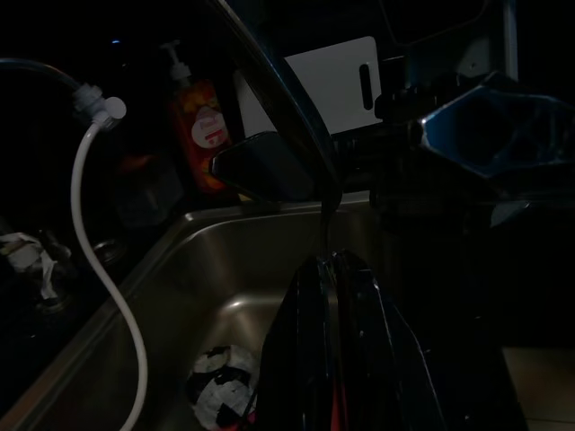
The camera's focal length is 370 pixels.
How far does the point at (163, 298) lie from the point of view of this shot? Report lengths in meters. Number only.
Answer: 0.564
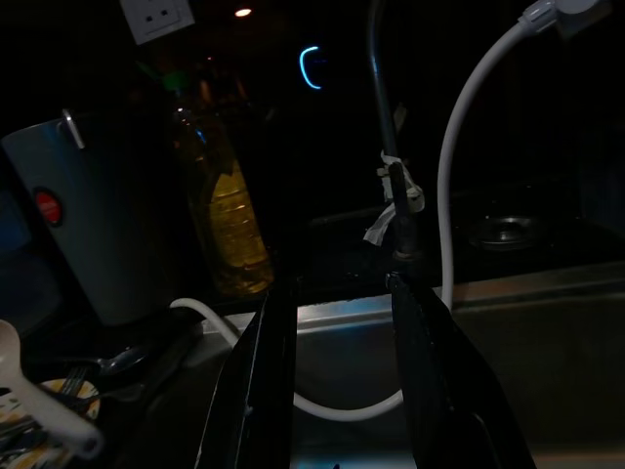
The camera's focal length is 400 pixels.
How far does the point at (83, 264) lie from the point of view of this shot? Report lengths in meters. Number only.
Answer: 0.448
